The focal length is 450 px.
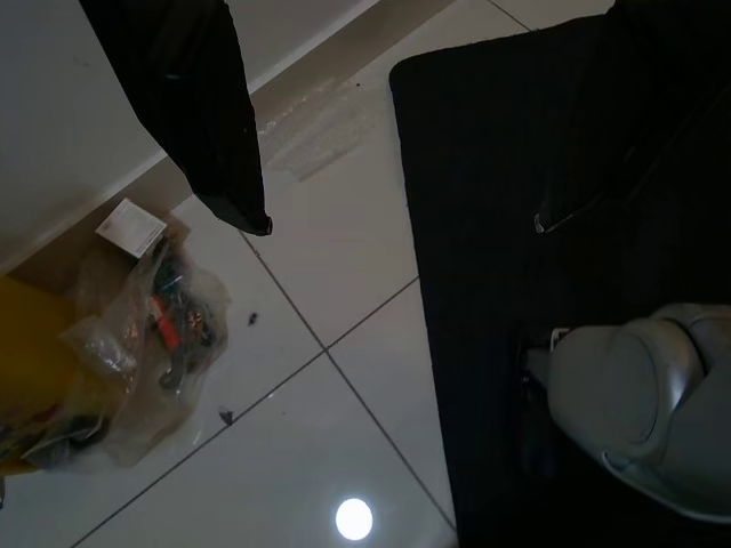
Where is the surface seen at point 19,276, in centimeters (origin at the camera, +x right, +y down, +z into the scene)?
(-46.8, -1.1, 59.9)

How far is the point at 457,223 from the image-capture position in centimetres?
64.0

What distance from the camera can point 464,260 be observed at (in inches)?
24.51

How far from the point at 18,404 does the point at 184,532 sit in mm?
259

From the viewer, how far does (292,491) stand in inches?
22.48

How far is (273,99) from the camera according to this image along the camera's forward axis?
69.7 centimetres

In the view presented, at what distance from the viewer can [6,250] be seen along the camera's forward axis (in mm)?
582

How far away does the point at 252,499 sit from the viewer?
22.69 inches

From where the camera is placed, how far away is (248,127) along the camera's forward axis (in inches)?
3.56

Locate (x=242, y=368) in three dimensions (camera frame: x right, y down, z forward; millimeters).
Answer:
(-173, 116, 625)

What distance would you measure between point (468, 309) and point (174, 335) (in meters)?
0.398

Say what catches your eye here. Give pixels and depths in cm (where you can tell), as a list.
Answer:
- plastic bag (137, 344): 56.4 cm
- black mat (486, 171)

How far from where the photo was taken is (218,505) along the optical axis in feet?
1.910

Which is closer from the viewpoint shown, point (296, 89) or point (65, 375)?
point (65, 375)

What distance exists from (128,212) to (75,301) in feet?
0.458

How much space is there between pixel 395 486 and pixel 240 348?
0.277 metres
